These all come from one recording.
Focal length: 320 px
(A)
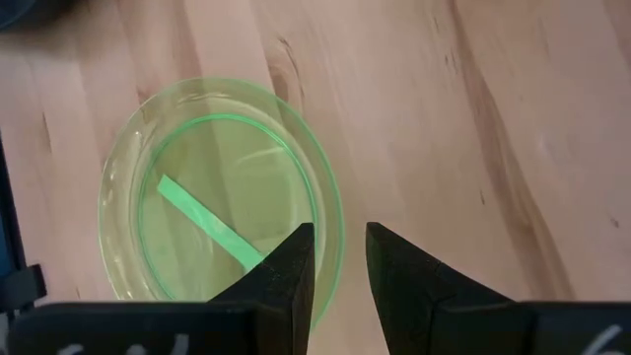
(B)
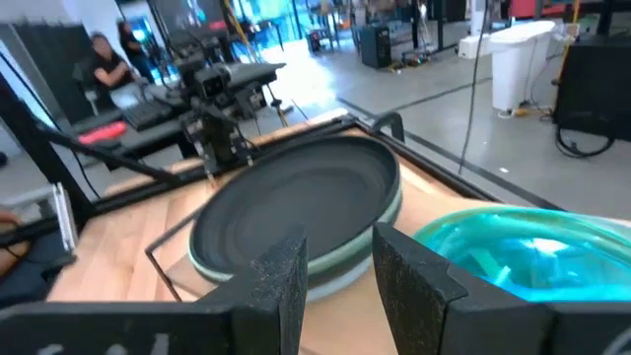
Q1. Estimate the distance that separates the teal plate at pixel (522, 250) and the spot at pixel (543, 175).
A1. It comes to 199.4cm.

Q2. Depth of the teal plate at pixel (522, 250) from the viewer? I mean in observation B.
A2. Estimated at 23.9cm.

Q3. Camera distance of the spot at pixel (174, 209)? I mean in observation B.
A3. The camera is 73.0cm from the spot at pixel (174, 209).

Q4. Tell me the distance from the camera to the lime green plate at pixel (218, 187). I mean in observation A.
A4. It's 17.9cm away.

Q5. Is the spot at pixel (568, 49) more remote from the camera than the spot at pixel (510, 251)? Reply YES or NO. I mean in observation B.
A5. YES

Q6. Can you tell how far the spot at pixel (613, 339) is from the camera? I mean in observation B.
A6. Approximately 3.7cm.

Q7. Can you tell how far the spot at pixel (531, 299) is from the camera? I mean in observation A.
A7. It's roughly 12.7cm from the lens.

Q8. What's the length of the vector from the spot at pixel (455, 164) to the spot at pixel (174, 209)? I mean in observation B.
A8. I get 190.1cm.

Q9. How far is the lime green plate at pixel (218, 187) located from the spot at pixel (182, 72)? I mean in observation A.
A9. Around 7.2cm.

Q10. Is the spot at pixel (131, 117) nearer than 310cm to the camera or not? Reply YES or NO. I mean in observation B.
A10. YES

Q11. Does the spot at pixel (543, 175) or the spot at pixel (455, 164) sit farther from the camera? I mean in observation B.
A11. It would be the spot at pixel (455, 164).

